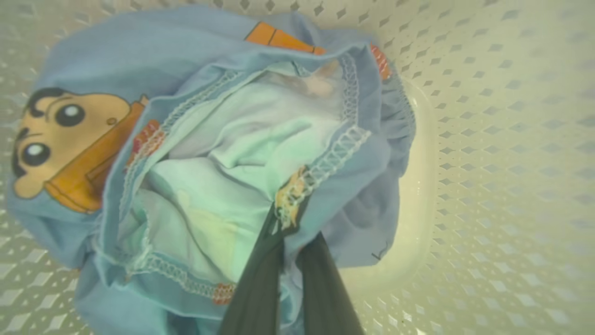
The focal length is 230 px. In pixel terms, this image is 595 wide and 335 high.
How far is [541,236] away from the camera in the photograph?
0.434 ft

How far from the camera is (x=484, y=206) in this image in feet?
0.540

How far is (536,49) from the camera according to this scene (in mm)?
102

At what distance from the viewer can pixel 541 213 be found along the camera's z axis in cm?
13.0

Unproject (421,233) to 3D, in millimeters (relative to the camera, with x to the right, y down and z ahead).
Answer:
(116, 65, 204)

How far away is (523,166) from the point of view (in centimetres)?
13.6

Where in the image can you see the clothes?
(209, 140)

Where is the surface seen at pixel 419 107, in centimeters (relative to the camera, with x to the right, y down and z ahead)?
(10.2, -4.5, 18.3)

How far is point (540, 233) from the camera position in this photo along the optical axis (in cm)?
13.3

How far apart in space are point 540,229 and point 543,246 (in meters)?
0.011

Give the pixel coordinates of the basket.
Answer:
[511, 140]

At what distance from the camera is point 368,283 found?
0.208 meters

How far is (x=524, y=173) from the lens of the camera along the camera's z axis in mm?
136

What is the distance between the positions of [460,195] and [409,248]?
0.217 ft
